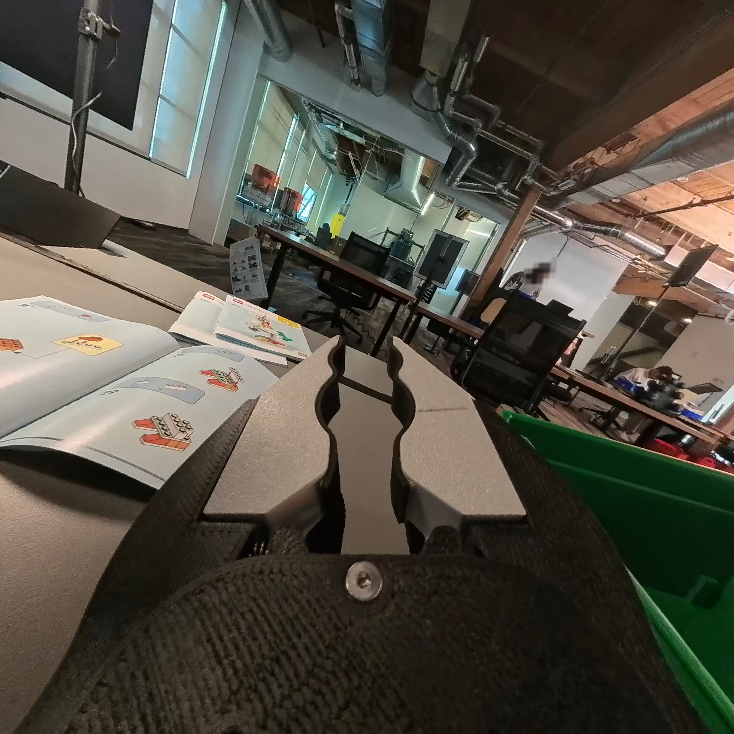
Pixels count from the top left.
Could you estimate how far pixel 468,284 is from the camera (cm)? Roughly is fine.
The camera is 428 centimeters from pixel 468,284.
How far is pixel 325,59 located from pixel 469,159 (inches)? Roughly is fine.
Best guess: 92 inches.
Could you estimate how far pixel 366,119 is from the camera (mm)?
Pixel 366,119 sits about 4276 millimeters away.
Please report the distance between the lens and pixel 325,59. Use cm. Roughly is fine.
That's 412 centimeters.
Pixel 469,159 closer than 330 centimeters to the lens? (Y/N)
N
